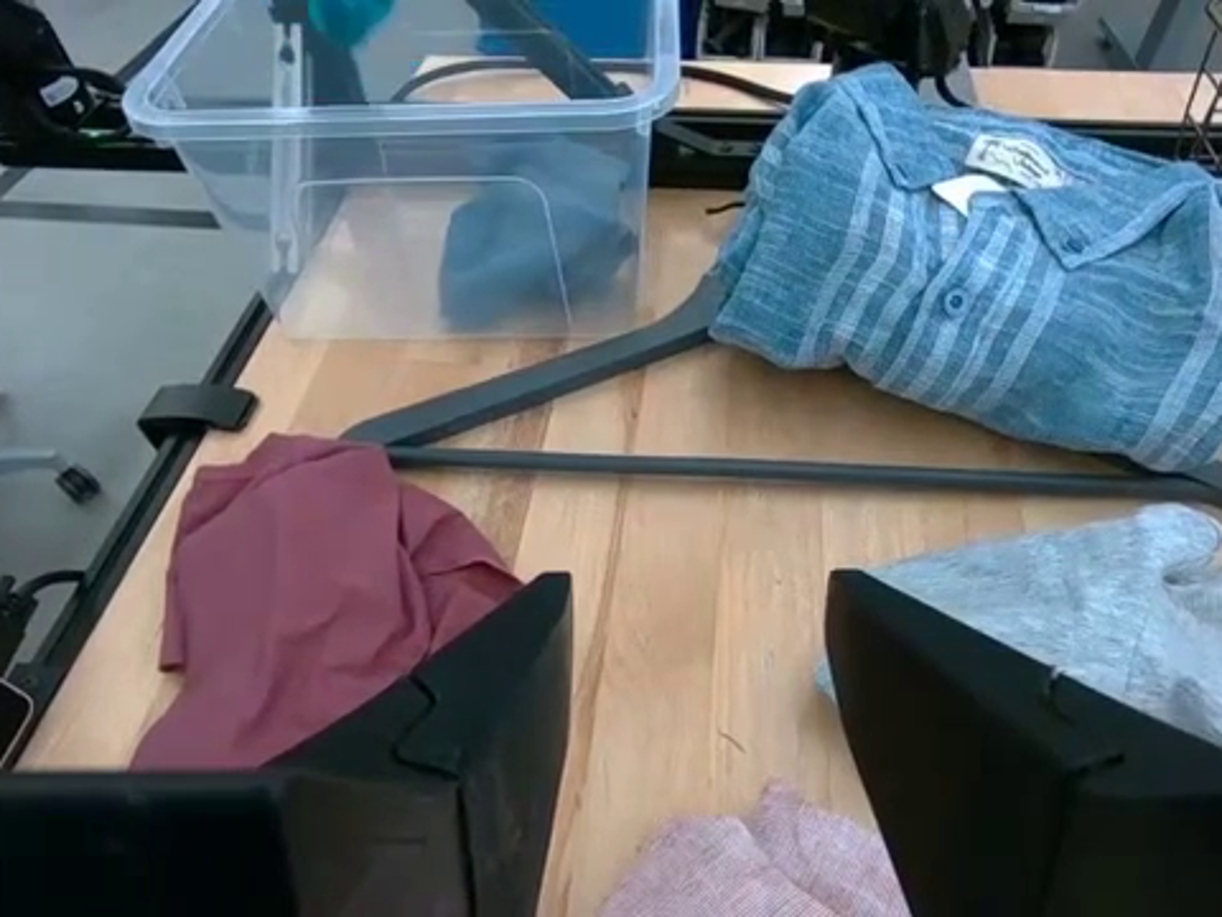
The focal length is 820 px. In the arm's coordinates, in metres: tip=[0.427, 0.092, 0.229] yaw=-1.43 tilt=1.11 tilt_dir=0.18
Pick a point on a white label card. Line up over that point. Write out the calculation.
White label card: pixel (1006, 156)
Going straight down, the gripper lands: below the image
Offset right in the image ~ 0.189 m
Offset up in the image ~ 0.360 m
Image right, in the arm's axes = (cos(yaw), sin(yaw)) = (cos(-1.43), sin(-1.43)) = (0.140, -0.990)
Image up, in the arm's axes = (-sin(yaw), cos(yaw)) = (0.990, 0.140)
Move = offset right * image right + offset up * image up = 0.189 * (0.140, -0.990) + 0.360 * (0.990, 0.140) = (0.383, -0.137) m
New position = tip + move = (0.427, 0.092) + (0.383, -0.137) = (0.810, -0.045) m
Distance to move = sqrt(0.383**2 + (-0.137)**2) = 0.407 m
Lined up before moving (within 0.02 m)? 0.407 >= 0.02, so no
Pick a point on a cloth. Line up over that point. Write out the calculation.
Cloth: pixel (1075, 317)
Going straight down, the gripper lands: below the image
Offset right in the image ~ 0.188 m
Offset up in the image ~ 0.243 m
Image right, in the arm's axes = (cos(yaw), sin(yaw)) = (cos(-1.43), sin(-1.43)) = (0.140, -0.990)
Image up, in the arm's axes = (-sin(yaw), cos(yaw)) = (0.990, 0.140)
Move = offset right * image right + offset up * image up = 0.188 * (0.140, -0.990) + 0.243 * (0.990, 0.140) = (0.267, -0.152) m
New position = tip + move = (0.427, 0.092) + (0.267, -0.152) = (0.694, -0.060) m
Distance to move = sqrt(0.267**2 + (-0.152)**2) = 0.307 m
Lined up before moving (within 0.02 m)? 0.307 >= 0.02, so no
